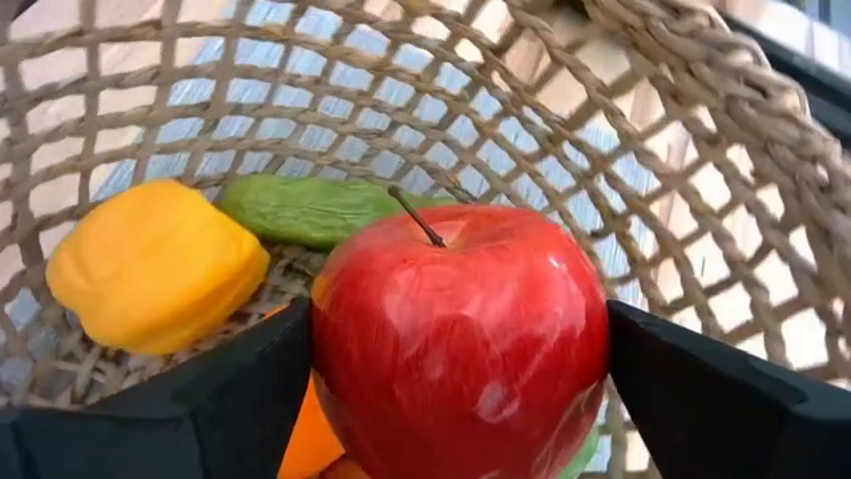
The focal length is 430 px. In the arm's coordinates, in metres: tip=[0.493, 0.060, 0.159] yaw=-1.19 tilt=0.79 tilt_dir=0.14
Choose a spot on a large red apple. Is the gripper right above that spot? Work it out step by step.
Large red apple: at (462, 326)
Going straight down, the gripper lands at: (466, 316)
Offset right in the picture ≈ -0.010 m
Offset up in the picture ≈ -0.009 m
Picture right, in the arm's axes = (cos(yaw), sin(yaw)) = (cos(-1.19), sin(-1.19)) = (0.372, -0.928)
Picture up, in the arm's axes = (-sin(yaw), cos(yaw)) = (0.928, 0.372)
Move = offset right * picture right + offset up * picture up = -0.010 * (0.372, -0.928) + (-0.009) * (0.928, 0.372) = (-0.012, 0.006) m
Target = tip + move = (0.493, 0.060) + (-0.012, 0.006) = (0.481, 0.066) m
Distance to move = sqrt((-0.012)^2 + 0.006^2) = 0.013 m
Lined up (within 0.02 m)? 0.013 < 0.02, so yes
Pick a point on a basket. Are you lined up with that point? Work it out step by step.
Basket: at (616, 120)
Going straight down, the gripper lands at: (466, 316)
Offset right in the picture ≈ 0.084 m
Offset up in the picture ≈ 0.101 m
Picture right, in the arm's axes = (cos(yaw), sin(yaw)) = (cos(-1.19), sin(-1.19)) = (0.372, -0.928)
Picture up, in the arm's axes = (-sin(yaw), cos(yaw)) = (0.928, 0.372)
Move = offset right * picture right + offset up * picture up = 0.084 * (0.372, -0.928) + 0.101 * (0.928, 0.372) = (0.125, -0.040) m
Target = tip + move = (0.493, 0.060) + (0.125, -0.040) = (0.618, 0.020) m
Distance to move = sqrt(0.125^2 + (-0.040)^2) = 0.131 m
Lined up (within 0.02 m)? 0.131 >= 0.02, so no
